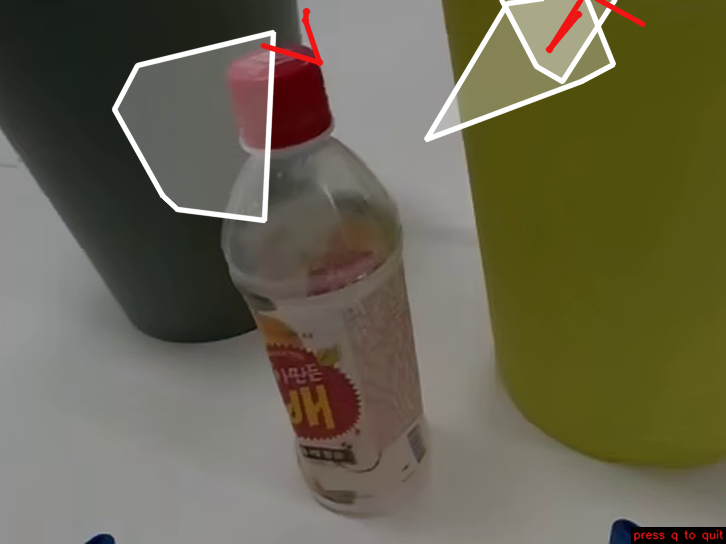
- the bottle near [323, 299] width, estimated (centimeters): 6.0
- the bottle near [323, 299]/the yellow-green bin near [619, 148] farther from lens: bottle
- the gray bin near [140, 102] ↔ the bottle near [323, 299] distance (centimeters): 15.9
